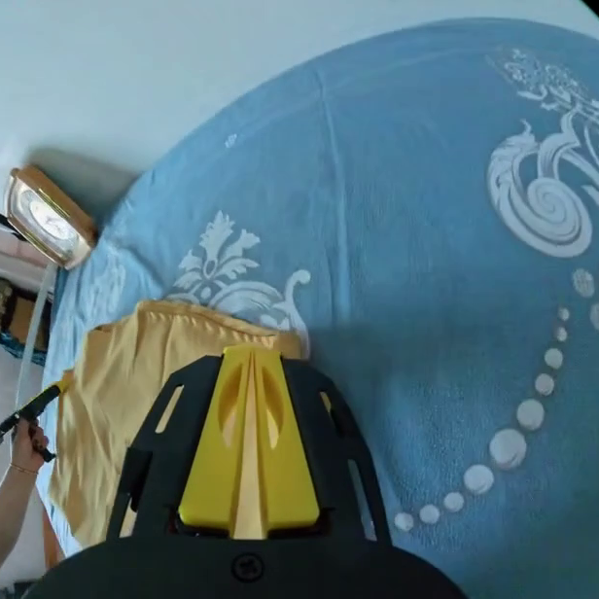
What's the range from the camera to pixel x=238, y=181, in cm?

28.9 cm from the camera.

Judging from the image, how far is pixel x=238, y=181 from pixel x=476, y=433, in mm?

Roughly 303 mm in a straight line.

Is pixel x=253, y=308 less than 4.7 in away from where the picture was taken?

no

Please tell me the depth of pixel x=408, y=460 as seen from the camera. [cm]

12.0 cm from the camera.

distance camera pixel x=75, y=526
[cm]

Roughly 23.3 cm.

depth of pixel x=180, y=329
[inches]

9.5 in from the camera.

